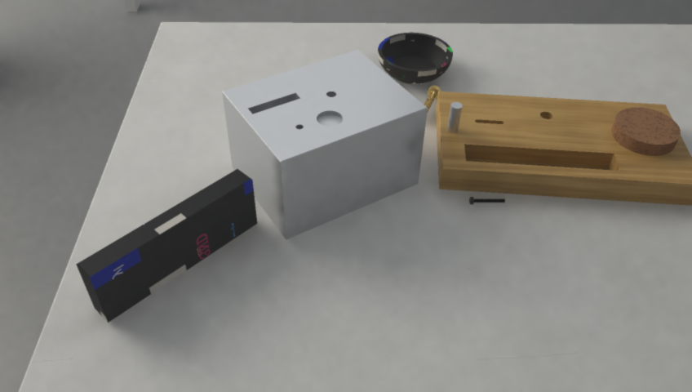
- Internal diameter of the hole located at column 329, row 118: 1.8cm
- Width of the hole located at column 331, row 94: 0.7cm
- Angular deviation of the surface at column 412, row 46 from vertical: 31°
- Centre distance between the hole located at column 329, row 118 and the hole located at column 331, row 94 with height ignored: 2.9cm
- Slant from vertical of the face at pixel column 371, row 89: 90°
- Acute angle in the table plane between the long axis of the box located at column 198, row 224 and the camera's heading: 43°
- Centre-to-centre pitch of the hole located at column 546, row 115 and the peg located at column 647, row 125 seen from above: 7.5cm
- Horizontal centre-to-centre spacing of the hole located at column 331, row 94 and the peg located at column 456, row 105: 9.9cm
